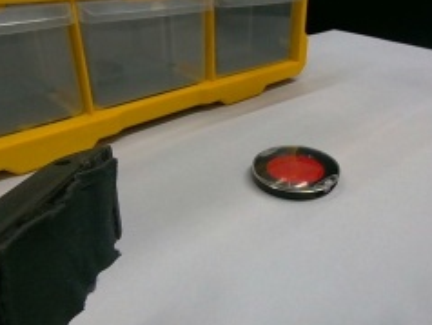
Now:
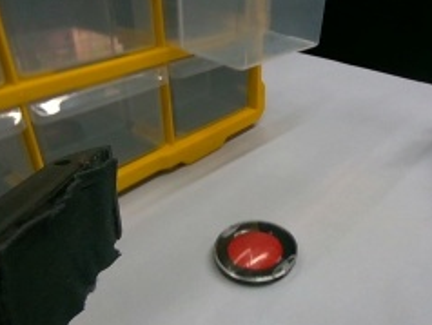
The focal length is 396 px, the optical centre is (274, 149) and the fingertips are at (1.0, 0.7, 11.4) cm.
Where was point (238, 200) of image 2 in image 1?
[276, 134]
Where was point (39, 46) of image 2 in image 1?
out of view
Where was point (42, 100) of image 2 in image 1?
[91, 0]
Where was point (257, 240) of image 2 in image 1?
[298, 159]
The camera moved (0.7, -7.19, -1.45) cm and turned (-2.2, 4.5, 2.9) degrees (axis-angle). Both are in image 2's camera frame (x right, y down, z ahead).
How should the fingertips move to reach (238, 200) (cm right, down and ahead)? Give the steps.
In image 1: (276, 134)
Lens distortion: small
With the camera's turn undone = (276, 134) rotated by (2.2, -4.5, -2.9) degrees = (244, 119)
Parallax in y = 119 - 200 = -81 px
Pixels from centre = 119 - 149 = -30 px
Depth = (focal length · move down - pixels from centre · move ahead) / parallax = (396 · (-7.19) - (-30) · (-1.45)) / (-81) = (-2847.24 - 43.5) / (-81) = -2890.74 / (-81) = 35.7 cm
Right of the camera = (x - centre x) · depth / focal length = (238 - 274) · 35.7 / 396 = -3.2 cm
Down from the camera = (y - centre y) · depth / focal length = (200 - 149) · 35.7 / 396 = 4.6 cm
From the fingertips = (right, down, depth) - fingertips = (-3.2, 4.6, 35.7) - (1.0, 0.7, 11.4) = (-4.2, 3.9, 24.3) cm
Between the fingers? no
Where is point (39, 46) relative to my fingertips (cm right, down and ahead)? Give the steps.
In image 1: out of view, so can't triangulate
Estimated depth ≈ 26.3 cm
Right of the camera ≈ -15.8 cm
Down from the camera ≈ -6.9 cm
From the fingertips = (right, down, depth) - fingertips = (-15.8, -6.9, 26.3) - (1.0, 0.7, 11.4) = (-16.8, -7.6, 14.9) cm
Between the fingers? no
